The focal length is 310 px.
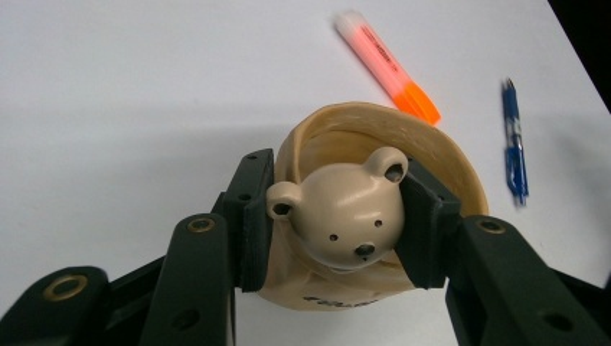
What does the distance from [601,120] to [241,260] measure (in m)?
0.542

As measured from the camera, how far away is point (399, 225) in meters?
0.091

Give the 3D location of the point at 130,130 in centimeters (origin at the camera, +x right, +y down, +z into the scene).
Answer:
(-9.6, -2.3, 17.0)

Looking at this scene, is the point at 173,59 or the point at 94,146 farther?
the point at 173,59

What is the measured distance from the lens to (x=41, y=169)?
5.81 inches

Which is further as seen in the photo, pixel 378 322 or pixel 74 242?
pixel 378 322

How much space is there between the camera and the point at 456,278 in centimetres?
7.6

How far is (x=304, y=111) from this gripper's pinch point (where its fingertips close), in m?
0.119

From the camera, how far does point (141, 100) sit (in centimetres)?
17.7

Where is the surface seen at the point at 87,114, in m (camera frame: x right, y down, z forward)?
(-0.115, -0.031, 0.163)

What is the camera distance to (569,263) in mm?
288

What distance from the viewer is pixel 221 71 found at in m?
0.205

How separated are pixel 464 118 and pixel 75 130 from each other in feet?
0.989

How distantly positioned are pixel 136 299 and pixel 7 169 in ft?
0.428

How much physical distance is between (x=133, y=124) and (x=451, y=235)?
0.166 meters

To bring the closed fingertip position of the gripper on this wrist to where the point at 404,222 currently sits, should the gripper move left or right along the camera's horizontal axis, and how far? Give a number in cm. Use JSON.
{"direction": "right", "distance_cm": 1.9}

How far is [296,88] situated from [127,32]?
0.110 m

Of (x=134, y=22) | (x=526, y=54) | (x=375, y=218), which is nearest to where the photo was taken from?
(x=375, y=218)

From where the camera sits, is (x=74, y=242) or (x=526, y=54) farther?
(x=526, y=54)

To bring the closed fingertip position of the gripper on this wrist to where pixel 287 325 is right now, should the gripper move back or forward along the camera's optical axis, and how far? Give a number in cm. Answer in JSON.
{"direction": "forward", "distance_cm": 5.8}

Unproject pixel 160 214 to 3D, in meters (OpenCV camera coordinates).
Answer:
(-0.076, 0.021, 0.163)

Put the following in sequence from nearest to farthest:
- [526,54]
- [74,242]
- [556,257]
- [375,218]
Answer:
[375,218]
[74,242]
[556,257]
[526,54]

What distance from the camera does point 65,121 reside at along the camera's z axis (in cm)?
15.8

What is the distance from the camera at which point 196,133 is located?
18.4cm

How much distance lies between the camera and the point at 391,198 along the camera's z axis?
90 millimetres

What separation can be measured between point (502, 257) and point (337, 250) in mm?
38

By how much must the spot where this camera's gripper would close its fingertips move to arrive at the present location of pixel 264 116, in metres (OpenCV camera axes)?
(-0.037, -0.040, 0.095)
